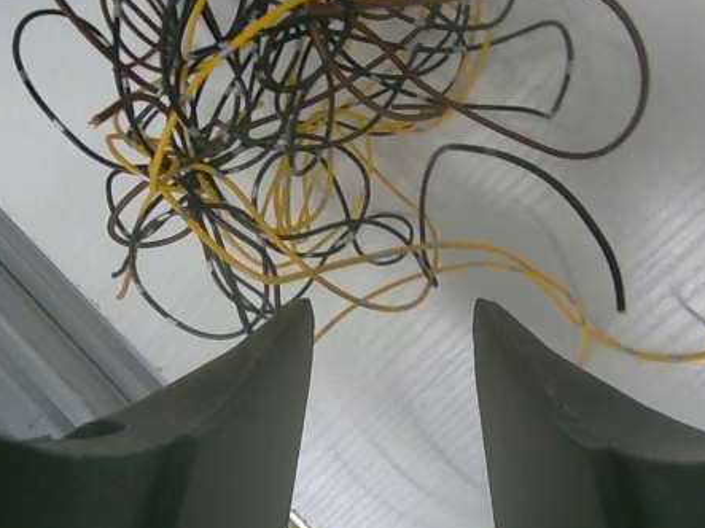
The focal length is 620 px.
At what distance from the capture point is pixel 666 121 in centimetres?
18.4

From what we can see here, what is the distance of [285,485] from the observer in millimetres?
120

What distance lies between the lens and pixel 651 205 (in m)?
0.189

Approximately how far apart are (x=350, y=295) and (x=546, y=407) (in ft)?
0.475

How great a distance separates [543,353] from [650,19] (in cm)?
12.9

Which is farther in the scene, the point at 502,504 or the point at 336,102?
the point at 336,102

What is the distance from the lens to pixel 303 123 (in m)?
0.213

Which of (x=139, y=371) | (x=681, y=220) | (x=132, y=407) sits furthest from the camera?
(x=139, y=371)

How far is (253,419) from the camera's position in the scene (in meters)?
0.094

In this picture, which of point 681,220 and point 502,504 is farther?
point 681,220

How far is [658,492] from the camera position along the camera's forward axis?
4.6 cm

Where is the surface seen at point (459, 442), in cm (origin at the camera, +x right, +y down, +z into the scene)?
(3.8, 6.4, 22.2)

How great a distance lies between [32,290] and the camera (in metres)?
0.274

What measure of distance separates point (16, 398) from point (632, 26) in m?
0.287

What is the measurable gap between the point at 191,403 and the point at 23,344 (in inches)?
8.91

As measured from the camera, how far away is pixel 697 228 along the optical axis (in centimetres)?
18.5

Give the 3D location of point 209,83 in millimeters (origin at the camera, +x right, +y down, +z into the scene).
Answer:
(-52, -66, 227)

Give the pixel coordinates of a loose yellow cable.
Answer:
(658, 357)
